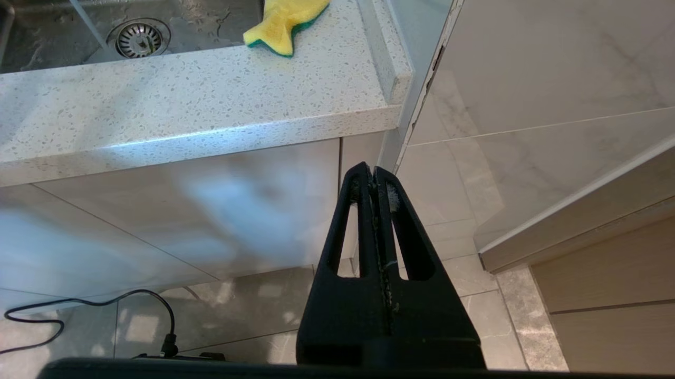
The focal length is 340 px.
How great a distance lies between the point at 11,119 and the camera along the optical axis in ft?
1.00

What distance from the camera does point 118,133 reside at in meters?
0.31

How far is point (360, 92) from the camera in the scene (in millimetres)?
329

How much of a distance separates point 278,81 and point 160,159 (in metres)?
0.14

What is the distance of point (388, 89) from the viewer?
12.44 inches

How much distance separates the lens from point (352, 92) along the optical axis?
32.8 cm

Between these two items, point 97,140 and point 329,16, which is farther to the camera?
point 329,16

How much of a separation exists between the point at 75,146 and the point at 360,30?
0.965ft

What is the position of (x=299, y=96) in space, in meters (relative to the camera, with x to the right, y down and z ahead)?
(-0.038, -0.091, 0.326)

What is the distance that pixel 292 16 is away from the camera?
343 mm

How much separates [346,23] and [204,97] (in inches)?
6.59

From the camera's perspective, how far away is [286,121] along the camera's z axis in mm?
316

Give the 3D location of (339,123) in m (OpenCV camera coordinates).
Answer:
(0.001, -0.066, 0.333)

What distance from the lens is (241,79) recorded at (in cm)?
33.2

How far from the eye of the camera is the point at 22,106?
31.1cm

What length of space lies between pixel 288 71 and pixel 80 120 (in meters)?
0.20

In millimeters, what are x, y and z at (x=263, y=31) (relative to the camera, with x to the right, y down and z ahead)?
(-75, -157, 333)

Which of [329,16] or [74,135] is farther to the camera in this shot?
[329,16]

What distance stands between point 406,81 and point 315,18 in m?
0.14

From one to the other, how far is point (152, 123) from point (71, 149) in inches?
2.81
